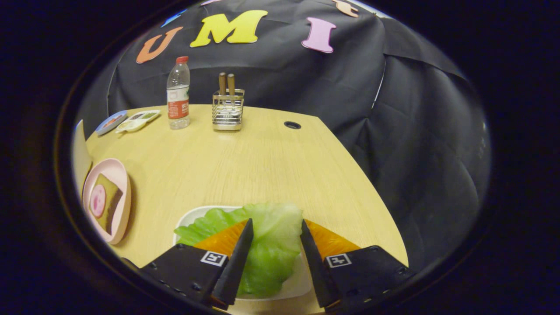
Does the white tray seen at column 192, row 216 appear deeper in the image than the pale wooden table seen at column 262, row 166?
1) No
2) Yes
1) No
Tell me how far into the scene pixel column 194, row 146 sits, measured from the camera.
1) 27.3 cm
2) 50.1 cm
1) 27.3 cm
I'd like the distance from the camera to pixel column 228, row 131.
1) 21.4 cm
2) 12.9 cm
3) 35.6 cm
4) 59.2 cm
3) 35.6 cm
